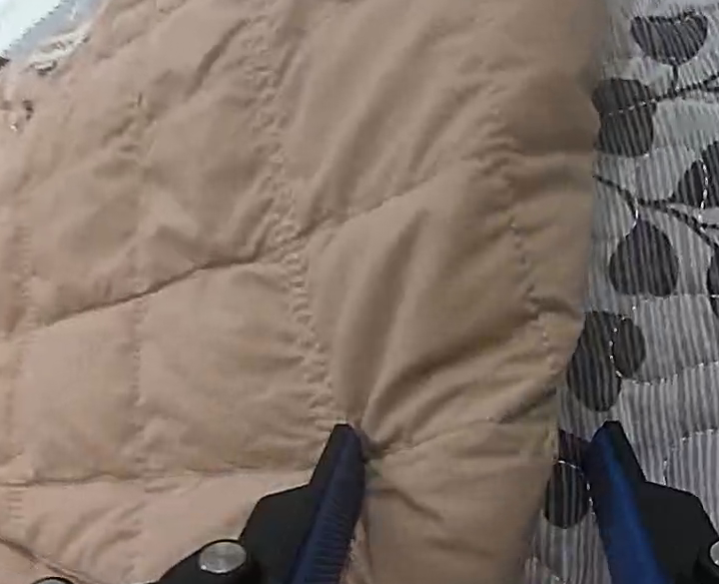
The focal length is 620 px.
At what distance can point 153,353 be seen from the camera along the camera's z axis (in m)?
0.14

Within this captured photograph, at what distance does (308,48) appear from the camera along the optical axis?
14.6 cm

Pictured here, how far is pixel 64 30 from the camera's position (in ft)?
1.11

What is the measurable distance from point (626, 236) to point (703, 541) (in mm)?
66

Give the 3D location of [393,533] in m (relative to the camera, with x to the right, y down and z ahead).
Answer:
(0.005, 0.042, 0.102)

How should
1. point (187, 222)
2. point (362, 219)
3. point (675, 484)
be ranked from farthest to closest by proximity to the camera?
point (187, 222) → point (362, 219) → point (675, 484)

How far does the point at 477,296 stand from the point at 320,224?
39 millimetres

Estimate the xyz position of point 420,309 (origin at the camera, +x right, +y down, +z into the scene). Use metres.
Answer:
(0.011, 0.003, 0.107)

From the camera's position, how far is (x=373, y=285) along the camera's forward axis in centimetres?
11.4

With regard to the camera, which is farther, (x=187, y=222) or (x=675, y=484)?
(x=187, y=222)

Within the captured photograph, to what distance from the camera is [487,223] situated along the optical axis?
0.10 m

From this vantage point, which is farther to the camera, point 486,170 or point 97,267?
point 97,267

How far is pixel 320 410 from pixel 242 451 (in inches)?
0.80

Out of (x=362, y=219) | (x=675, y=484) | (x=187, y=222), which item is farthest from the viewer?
(x=187, y=222)

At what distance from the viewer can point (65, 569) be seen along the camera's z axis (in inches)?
5.31

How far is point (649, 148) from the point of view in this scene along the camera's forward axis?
0.12 meters

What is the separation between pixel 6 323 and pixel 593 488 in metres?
0.18

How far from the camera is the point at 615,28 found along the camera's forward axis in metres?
0.14

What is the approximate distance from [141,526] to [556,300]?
0.10m

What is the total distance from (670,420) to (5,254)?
0.21 m

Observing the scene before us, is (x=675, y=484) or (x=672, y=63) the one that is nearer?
(x=675, y=484)

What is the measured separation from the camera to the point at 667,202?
0.376ft

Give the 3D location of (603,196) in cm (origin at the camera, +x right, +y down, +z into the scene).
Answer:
(5.1, -2.0, 12.2)
